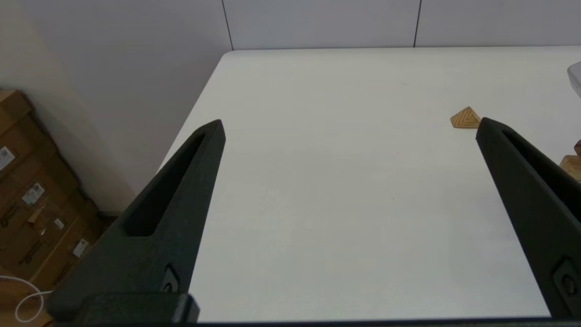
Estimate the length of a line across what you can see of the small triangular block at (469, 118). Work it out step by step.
True size ≈ 3.9 cm
Opposite edges: (455, 128), (477, 114)
Apparent size = √((477 - 455)² + (128 - 114)²) = 26 px
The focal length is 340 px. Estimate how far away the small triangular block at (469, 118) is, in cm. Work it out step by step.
Depth = focal length × true size / apparent size = 340 × 3.9 / 26 = 51.0 cm
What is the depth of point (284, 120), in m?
0.537
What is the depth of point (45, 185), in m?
1.015
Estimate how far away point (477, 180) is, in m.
0.431
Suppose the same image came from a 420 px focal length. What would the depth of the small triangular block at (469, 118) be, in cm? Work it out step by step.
Depth = focal length × true size / apparent size = 420 × 3.9 / 26 = 63.0 cm
